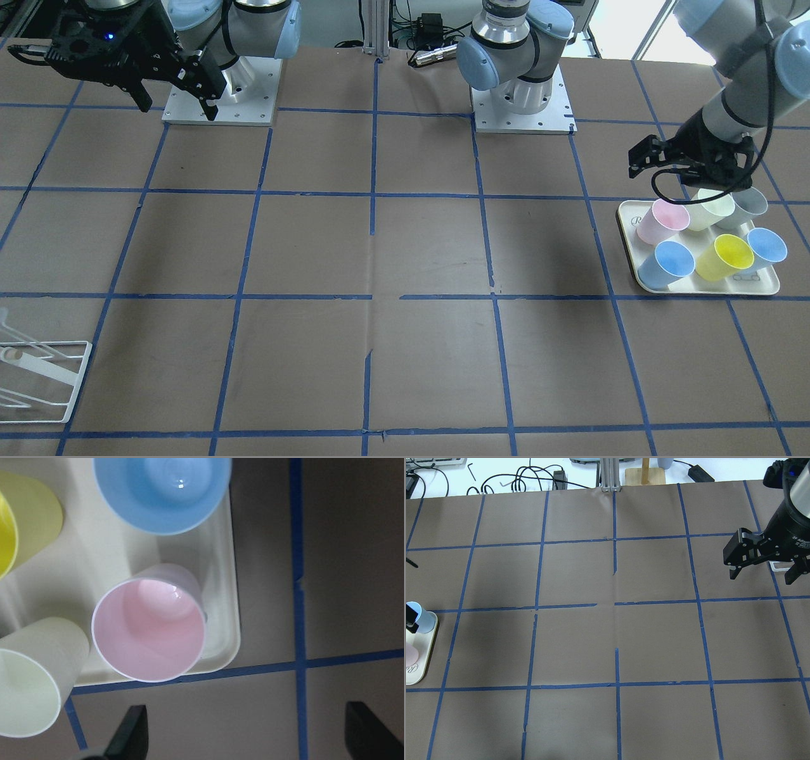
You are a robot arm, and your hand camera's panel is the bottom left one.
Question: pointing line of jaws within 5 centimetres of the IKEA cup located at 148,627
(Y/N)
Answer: N

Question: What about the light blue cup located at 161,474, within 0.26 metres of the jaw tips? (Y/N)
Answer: Y

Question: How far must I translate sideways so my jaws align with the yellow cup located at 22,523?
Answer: left 13.3 centimetres

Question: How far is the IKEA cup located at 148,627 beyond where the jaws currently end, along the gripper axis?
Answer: 12.2 centimetres

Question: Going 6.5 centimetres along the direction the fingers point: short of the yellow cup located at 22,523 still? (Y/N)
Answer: N

